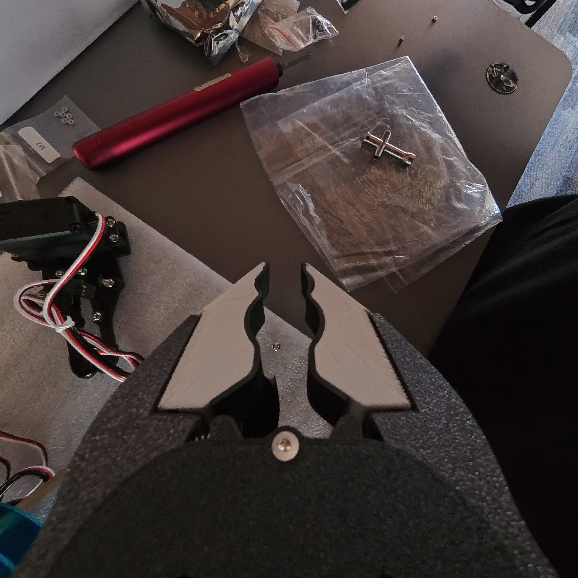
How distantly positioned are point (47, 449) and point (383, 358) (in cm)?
21.1

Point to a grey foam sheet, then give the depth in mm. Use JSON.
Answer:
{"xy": [162, 281], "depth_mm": 174}

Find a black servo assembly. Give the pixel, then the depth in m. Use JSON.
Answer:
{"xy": [65, 250], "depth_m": 0.141}

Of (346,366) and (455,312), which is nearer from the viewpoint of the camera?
(346,366)

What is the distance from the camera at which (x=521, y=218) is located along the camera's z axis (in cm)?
21.7

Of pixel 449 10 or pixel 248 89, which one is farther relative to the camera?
pixel 449 10

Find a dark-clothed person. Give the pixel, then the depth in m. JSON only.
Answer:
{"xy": [516, 344], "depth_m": 0.156}

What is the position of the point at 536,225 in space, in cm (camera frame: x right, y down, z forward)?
(20.9, -5.4, 20.5)

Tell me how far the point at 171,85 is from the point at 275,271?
174 mm

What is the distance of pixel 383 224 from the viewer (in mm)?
203

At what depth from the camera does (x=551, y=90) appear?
246 millimetres

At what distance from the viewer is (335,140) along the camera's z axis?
208 millimetres

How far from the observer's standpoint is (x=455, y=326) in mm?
198

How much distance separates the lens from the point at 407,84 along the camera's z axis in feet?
0.732

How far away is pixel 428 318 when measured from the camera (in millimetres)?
198

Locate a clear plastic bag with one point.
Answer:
[369,194]

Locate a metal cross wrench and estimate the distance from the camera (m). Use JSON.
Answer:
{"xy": [388, 149], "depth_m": 0.207}

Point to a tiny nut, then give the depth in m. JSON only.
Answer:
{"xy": [275, 346], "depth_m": 0.178}

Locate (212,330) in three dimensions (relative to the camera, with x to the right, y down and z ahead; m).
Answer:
(-0.027, 0.015, 0.086)

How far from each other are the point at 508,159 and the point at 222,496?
32.8cm

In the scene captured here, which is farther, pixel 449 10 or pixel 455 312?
pixel 449 10

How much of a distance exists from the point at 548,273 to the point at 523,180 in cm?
202.5

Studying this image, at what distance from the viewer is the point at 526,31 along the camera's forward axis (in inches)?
9.93
